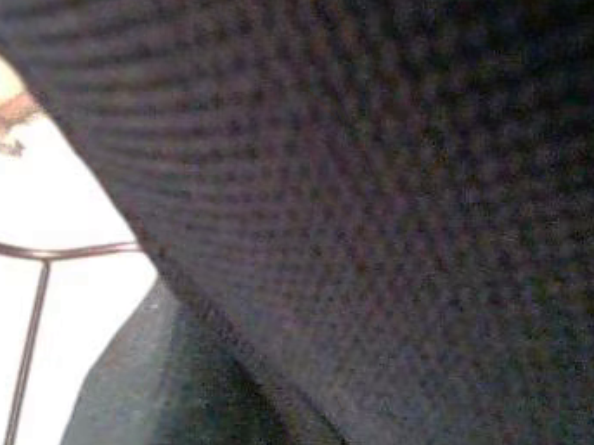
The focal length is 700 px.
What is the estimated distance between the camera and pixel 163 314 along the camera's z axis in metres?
0.072

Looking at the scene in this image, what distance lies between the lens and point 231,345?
0.224 feet

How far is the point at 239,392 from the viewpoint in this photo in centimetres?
6.7

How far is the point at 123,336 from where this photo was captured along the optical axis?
7.4cm
